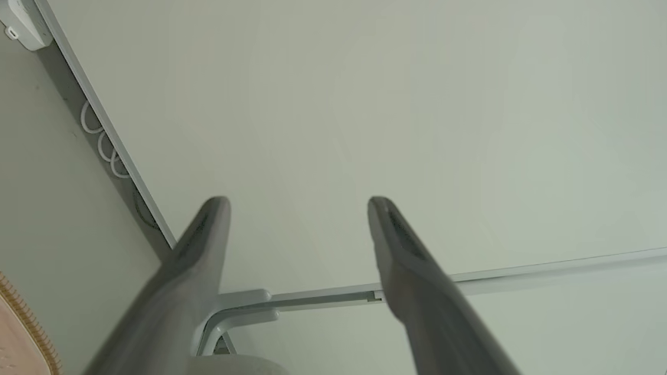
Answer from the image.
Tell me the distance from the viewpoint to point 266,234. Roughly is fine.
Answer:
81 cm
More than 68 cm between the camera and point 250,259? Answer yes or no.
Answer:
Yes
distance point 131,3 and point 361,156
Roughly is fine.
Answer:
45 cm
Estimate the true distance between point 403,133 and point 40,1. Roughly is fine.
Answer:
63 cm
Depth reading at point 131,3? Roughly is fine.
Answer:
55 cm
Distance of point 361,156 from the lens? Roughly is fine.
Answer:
71 cm
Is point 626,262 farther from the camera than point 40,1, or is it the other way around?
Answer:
Point 626,262
